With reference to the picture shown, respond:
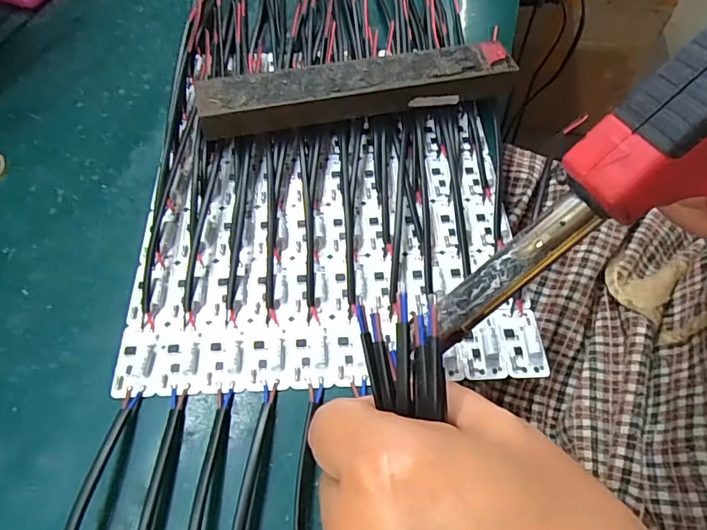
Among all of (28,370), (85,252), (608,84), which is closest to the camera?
(28,370)

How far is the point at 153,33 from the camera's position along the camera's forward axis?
36.1 centimetres

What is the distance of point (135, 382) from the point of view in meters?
0.217

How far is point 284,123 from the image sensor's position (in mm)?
282

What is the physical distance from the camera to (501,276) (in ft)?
0.587

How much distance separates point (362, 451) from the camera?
0.423 ft

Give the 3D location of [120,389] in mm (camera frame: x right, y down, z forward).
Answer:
(-104, 55, 216)

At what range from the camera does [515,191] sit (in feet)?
1.098

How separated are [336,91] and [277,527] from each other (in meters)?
0.222

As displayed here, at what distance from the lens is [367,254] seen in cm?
25.6

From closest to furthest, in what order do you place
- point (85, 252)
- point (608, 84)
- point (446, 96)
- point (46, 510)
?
point (46, 510) < point (85, 252) < point (446, 96) < point (608, 84)

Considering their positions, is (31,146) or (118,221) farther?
(31,146)

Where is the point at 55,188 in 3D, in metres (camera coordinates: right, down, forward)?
(-0.172, -0.044, 0.280)

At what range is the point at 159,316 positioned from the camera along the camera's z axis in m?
0.235

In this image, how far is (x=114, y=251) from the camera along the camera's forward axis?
0.843 feet

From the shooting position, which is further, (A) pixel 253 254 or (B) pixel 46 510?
(A) pixel 253 254

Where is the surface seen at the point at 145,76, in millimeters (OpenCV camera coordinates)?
(-144, -130, 334)

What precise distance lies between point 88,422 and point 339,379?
0.109 m

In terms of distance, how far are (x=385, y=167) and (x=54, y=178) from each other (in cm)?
19.4

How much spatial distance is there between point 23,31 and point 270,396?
34.9cm

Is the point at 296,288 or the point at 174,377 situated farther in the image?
the point at 296,288

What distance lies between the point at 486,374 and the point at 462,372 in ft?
0.036

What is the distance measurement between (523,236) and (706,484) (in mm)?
161
